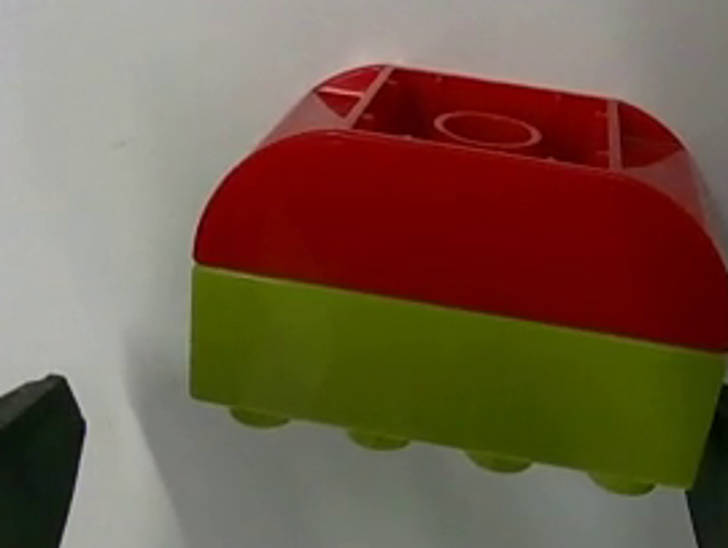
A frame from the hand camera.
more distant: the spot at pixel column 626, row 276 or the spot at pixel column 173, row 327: The spot at pixel column 173, row 327.
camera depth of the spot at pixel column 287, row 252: 12.0cm.
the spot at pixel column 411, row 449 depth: 16.6cm.
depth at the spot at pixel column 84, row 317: 16.9cm.
